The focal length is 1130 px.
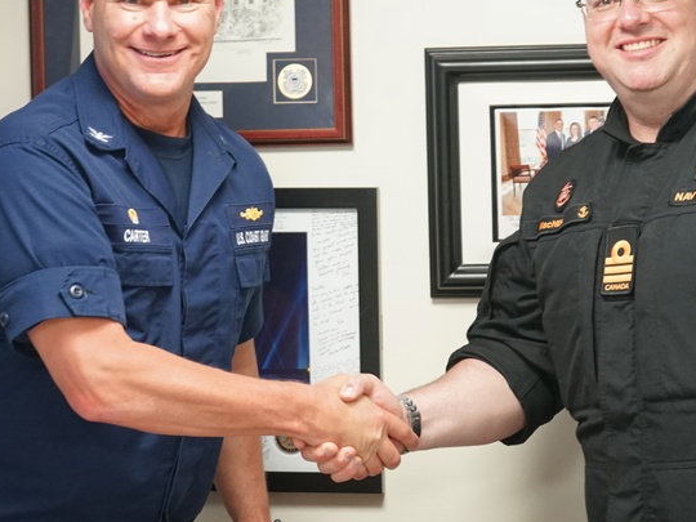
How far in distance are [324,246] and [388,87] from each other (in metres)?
0.35

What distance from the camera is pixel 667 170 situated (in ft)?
5.93

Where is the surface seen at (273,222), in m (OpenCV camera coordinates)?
(-0.14, -0.07, 2.17)

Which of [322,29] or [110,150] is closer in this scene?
[110,150]

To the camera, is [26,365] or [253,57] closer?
[26,365]

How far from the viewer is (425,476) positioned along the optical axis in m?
2.33

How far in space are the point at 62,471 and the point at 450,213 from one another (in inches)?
36.0

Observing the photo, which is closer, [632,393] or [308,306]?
[632,393]

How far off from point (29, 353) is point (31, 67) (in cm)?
89

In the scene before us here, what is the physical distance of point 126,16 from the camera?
71.7 inches

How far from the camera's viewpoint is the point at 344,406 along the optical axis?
1.93m

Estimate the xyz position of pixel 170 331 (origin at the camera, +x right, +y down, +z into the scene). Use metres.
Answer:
(-0.28, 0.11, 1.81)

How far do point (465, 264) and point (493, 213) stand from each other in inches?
4.6

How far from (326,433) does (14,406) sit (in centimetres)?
50

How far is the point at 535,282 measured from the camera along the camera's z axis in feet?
6.61

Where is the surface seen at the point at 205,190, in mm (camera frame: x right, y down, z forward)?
(-235, -118, 1895)

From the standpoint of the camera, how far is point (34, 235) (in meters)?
1.64

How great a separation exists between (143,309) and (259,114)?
0.67 meters

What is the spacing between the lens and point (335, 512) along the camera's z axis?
7.70 feet

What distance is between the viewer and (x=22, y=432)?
1.80 metres

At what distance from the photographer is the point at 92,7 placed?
1888 millimetres
